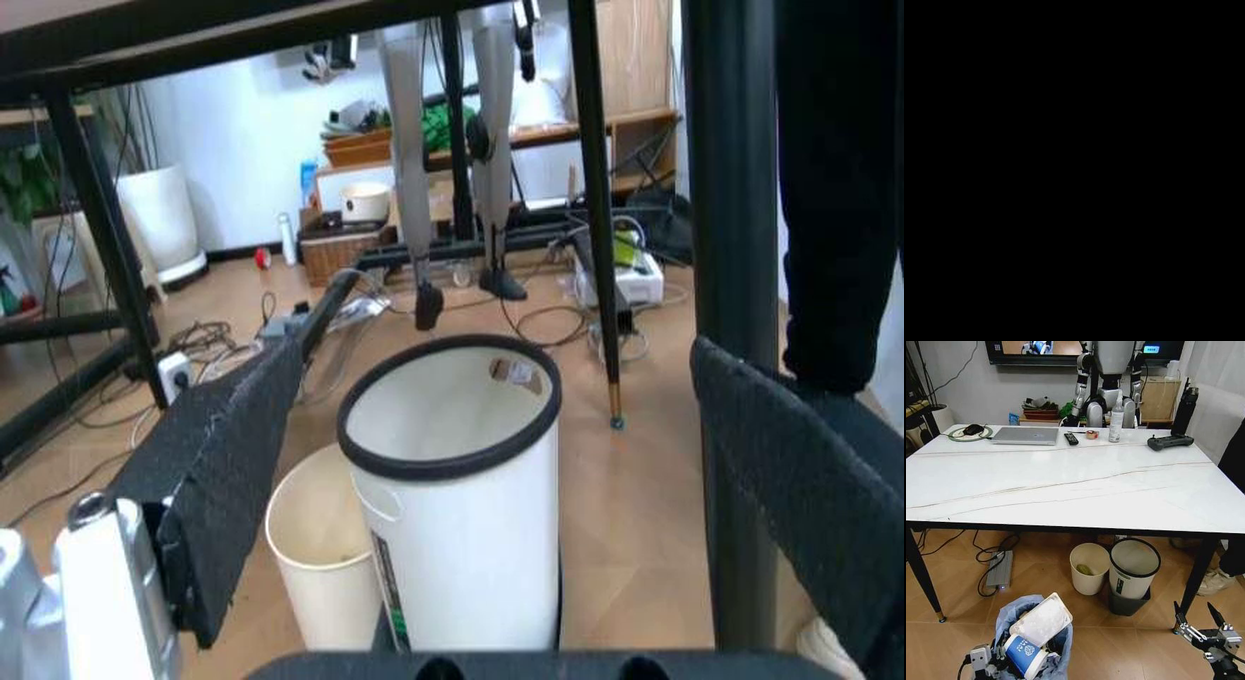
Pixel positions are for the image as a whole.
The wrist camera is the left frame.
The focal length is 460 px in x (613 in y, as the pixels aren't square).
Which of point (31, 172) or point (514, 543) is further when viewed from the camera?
point (31, 172)

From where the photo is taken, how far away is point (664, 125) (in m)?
2.155

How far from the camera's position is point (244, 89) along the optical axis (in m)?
2.612

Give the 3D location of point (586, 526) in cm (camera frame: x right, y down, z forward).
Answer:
(27.0, 27.6, 89.8)

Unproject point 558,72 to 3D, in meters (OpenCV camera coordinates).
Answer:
(0.571, -1.038, 2.369)

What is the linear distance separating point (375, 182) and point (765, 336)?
217.5 cm

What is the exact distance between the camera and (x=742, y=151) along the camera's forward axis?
262mm

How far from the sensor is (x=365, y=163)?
232.8cm

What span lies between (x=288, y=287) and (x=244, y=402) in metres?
2.394

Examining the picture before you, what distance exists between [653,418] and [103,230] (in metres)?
1.398

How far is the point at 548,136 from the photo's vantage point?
7.142 ft

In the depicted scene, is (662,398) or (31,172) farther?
(31,172)

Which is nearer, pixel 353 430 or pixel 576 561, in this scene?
pixel 353 430

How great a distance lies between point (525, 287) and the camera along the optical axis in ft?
6.214

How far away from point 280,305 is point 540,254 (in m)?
1.213

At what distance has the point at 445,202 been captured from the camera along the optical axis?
2.028 m

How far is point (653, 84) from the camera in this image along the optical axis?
6.761 feet
